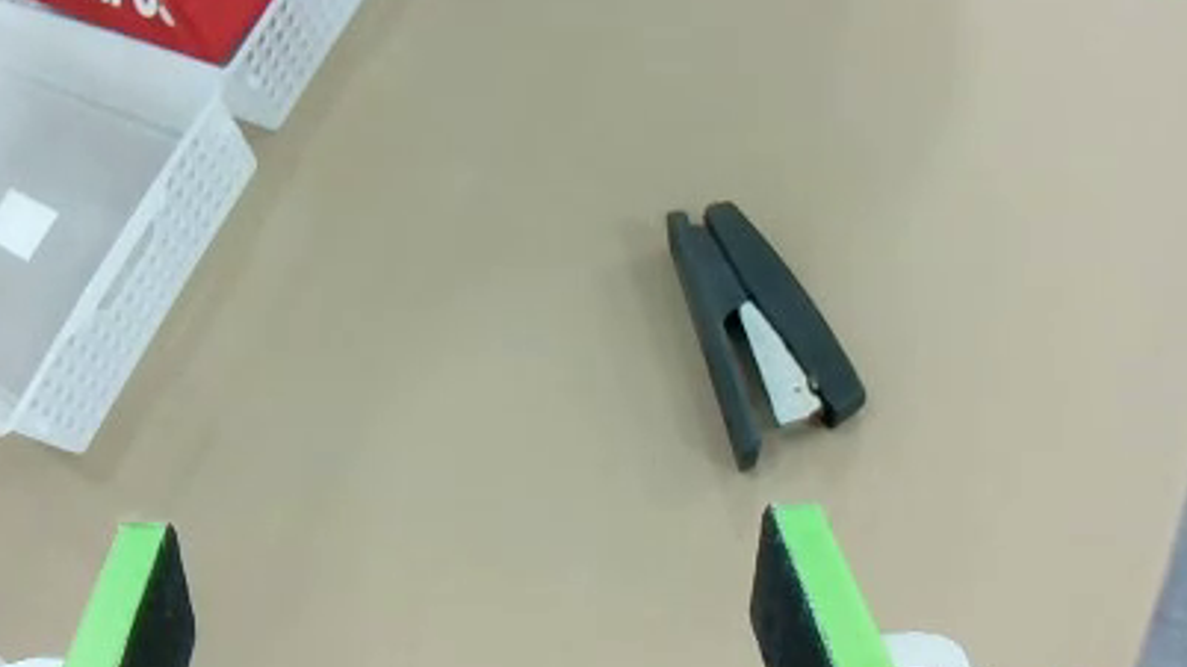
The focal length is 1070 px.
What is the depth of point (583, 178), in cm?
54.5
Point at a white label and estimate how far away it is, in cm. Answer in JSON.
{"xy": [19, 228], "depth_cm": 63.4}
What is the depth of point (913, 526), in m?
0.422
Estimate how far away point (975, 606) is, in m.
0.399
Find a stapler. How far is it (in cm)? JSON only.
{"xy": [745, 302], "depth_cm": 46.5}
